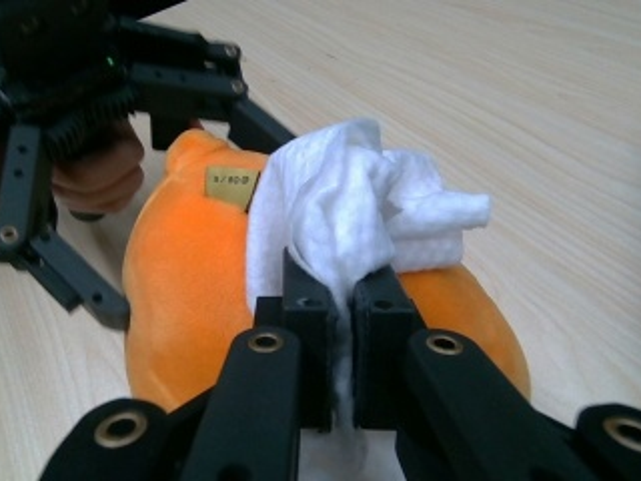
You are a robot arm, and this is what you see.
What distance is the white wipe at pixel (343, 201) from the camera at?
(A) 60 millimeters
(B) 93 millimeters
B
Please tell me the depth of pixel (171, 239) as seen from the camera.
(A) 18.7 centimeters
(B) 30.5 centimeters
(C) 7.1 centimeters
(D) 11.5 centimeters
D
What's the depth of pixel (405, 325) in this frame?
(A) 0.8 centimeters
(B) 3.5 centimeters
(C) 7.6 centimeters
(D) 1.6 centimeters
C
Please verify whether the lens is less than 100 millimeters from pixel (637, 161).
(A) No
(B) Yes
A
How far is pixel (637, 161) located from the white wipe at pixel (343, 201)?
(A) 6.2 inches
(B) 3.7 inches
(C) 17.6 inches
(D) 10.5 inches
D
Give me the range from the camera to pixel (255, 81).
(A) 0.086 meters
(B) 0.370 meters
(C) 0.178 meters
B
